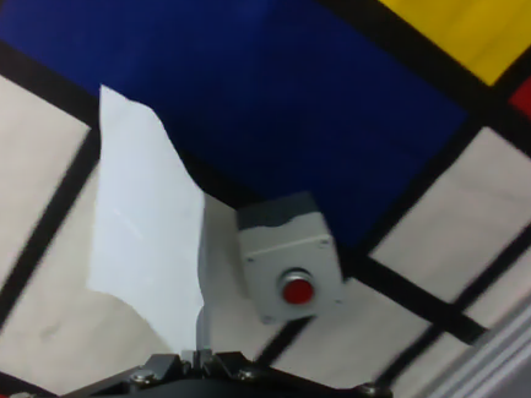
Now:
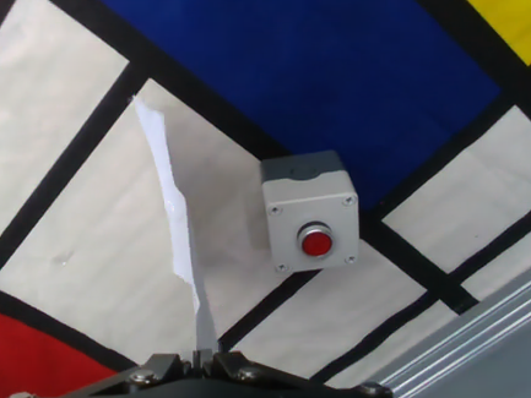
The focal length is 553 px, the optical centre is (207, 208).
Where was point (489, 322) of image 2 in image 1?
[501, 350]
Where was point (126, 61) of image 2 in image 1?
[88, 128]
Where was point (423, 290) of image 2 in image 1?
[427, 323]
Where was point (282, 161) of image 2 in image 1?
[257, 208]
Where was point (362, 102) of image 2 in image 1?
[328, 140]
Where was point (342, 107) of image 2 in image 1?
[309, 147]
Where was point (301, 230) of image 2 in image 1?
[280, 279]
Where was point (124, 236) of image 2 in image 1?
[109, 301]
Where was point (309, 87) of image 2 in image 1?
[273, 132]
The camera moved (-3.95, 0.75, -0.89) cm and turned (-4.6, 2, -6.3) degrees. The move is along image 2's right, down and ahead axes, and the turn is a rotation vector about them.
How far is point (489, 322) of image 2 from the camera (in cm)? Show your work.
Match in image 1: (501, 350)
Lens distortion: small
Corrected for the turn = (501, 350) rotated by (4.6, -2, 6.3) degrees = (457, 331)
Disparity in x = 457 − 489 = -32 px
Pixels from centre = 457 − 207 = 250 px
Depth = (focal length × move right − pixels from centre × move ahead) / disparity = (553 × (-3.95) − 250 × (-0.89)) / (-32) = (-2184.35 − (-222.5)) / (-32) = -1961.85 / (-32) = 61.3 cm
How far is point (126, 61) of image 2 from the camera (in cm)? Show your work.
Match in image 1: (88, 128)
Lens distortion: small
Corrected for the turn = (88, 128) rotated by (4.6, -2, 6.3) degrees = (78, 67)
Disparity in x = 78 − 126 = -48 px
Pixels from centre = 78 − 207 = -129 px
Depth = (focal length × move right − pixels from centre × move ahead) / disparity = (553 × (-3.95) − (-129) × (-0.89)) / (-48) = (-2184.35 − 114.81) / (-48) = -2299.16 / (-48) = 47.9 cm
